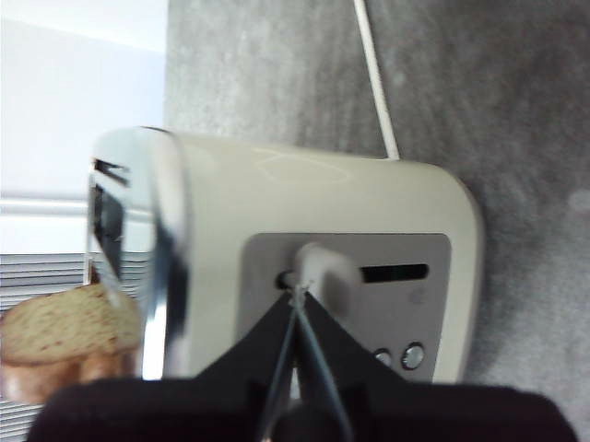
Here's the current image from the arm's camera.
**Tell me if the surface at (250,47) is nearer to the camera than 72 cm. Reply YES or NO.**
YES

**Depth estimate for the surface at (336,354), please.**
9.0 cm

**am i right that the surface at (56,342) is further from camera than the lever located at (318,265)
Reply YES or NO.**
YES

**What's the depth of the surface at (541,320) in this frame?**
20.8 cm

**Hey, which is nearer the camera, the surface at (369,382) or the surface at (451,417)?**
the surface at (451,417)

